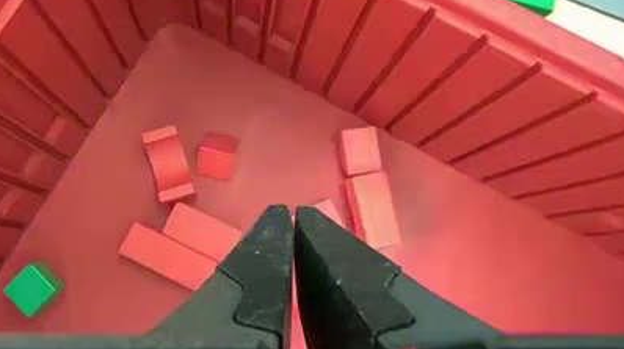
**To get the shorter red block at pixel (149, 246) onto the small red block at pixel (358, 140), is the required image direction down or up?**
up

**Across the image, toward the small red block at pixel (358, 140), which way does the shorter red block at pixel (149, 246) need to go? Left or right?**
right

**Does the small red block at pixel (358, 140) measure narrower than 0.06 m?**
yes

